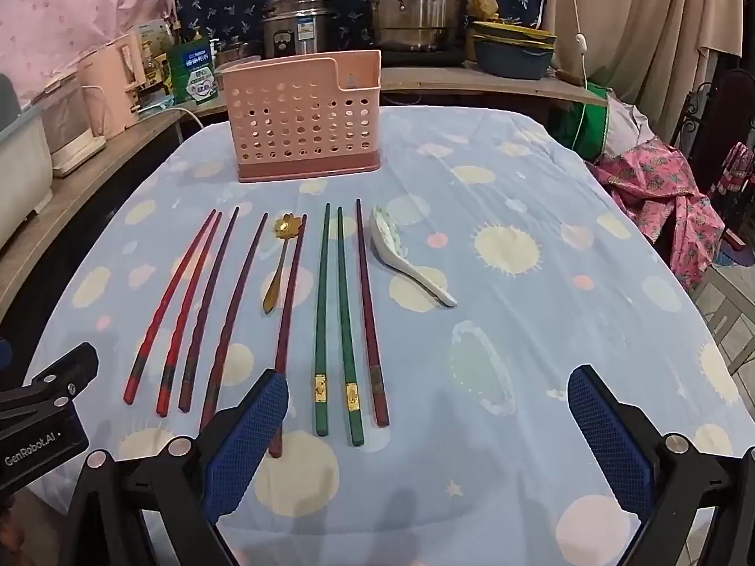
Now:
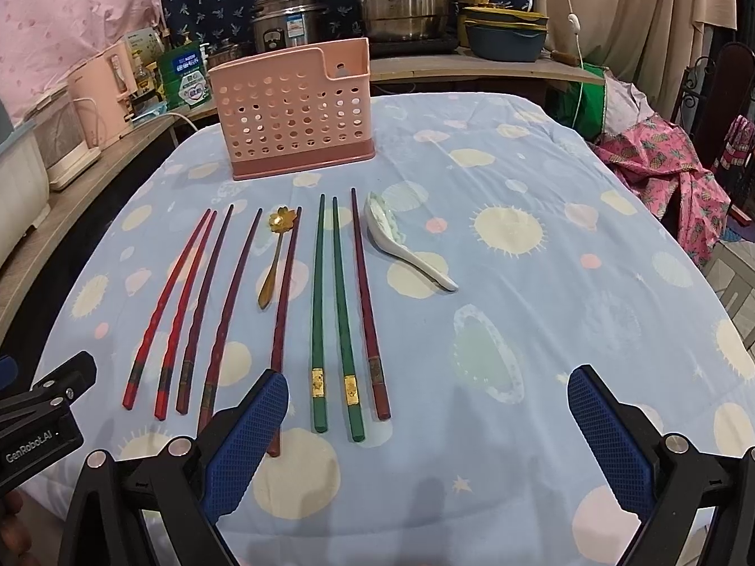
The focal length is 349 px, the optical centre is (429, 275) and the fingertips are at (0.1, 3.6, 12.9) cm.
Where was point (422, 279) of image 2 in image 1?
[422, 293]
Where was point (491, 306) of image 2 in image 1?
[487, 322]
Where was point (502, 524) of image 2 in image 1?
[491, 528]
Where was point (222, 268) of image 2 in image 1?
[227, 270]
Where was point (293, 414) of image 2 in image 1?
[295, 416]
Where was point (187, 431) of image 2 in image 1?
[187, 431]
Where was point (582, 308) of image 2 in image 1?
[573, 326]
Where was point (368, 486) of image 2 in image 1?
[366, 488]
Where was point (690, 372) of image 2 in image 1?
[674, 391]
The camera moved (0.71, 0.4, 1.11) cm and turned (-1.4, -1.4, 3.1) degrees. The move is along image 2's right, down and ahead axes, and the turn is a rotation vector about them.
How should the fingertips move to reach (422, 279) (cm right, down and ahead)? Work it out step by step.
In image 1: (422, 293)
Lens distortion: small
Corrected for the turn = (422, 293) rotated by (1.4, 1.4, -3.1) degrees = (431, 285)
Shift in x = 431 - 422 = 9 px, too small to triangulate
Estimated depth ≈ 25.8 cm
Right of the camera = (x - centre x) * depth / focal length = (422 - 429) * 25.8 / 349 = -0.5 cm
Down from the camera = (y - centre y) * depth / focal length = (279 - 275) * 25.8 / 349 = 0.3 cm
From the fingertips = (right, down, depth) - fingertips = (-0.5, 0.3, 25.8) - (0.1, 3.6, 12.9) = (-0.6, -3.3, 12.9) cm
Between the fingers? no
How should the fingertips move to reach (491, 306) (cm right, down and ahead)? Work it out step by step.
In image 1: (487, 322)
Lens distortion: small
Corrected for the turn = (487, 322) rotated by (1.4, 1.4, -3.1) degrees = (498, 310)
Shift in x = 498 - 491 = 7 px, too small to triangulate
Estimated depth ≈ 23.8 cm
Right of the camera = (x - centre x) * depth / focal length = (491 - 429) * 23.8 / 349 = 4.2 cm
Down from the camera = (y - centre y) * depth / focal length = (306 - 275) * 23.8 / 349 = 2.1 cm
From the fingertips = (right, down, depth) - fingertips = (4.2, 2.1, 23.8) - (0.1, 3.6, 12.9) = (4.1, -1.5, 10.9) cm
Between the fingers? no
